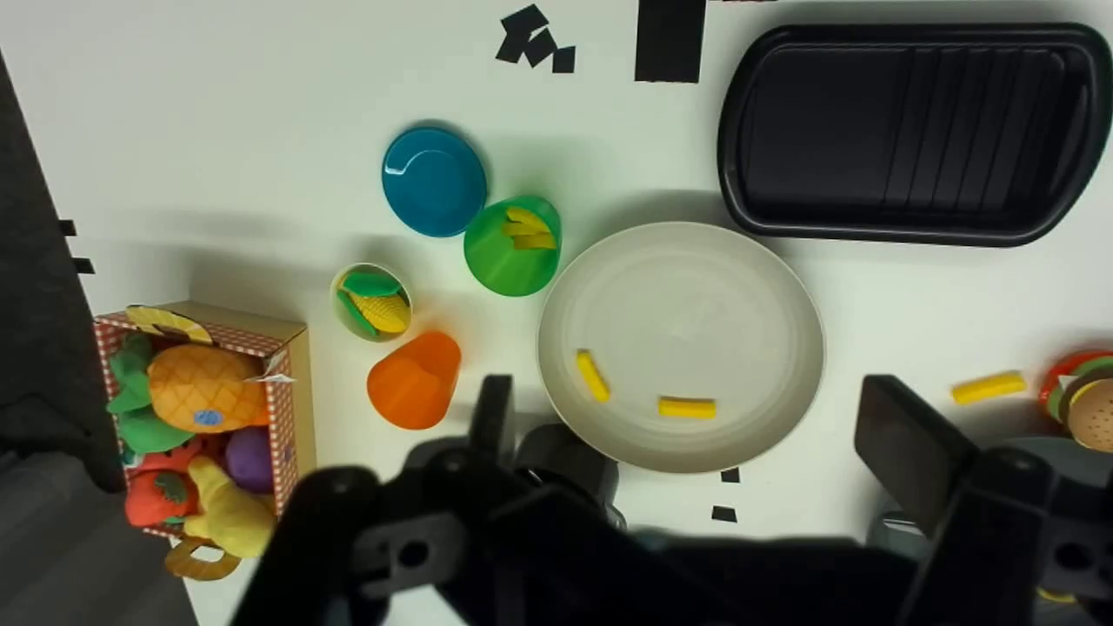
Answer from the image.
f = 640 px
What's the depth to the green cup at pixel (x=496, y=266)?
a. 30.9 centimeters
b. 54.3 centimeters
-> b
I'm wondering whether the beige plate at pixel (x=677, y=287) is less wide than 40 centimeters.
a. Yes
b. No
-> a
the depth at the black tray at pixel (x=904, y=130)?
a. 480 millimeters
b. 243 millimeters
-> a
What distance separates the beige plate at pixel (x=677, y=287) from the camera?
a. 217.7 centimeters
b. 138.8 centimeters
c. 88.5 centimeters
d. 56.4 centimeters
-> d
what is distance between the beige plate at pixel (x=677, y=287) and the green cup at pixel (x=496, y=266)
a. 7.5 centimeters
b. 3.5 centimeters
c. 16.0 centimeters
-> c
